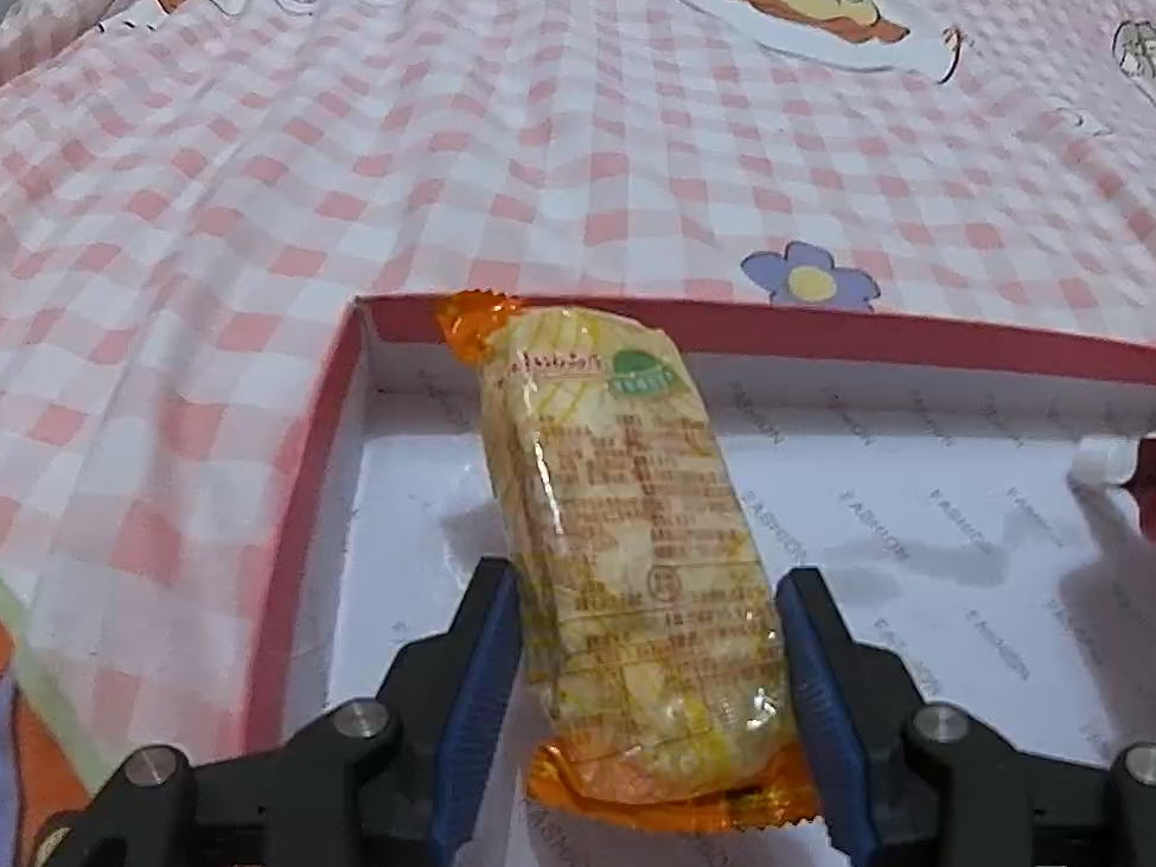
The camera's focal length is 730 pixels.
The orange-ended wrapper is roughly 37 millimetres across.
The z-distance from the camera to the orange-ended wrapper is 100 millimetres.
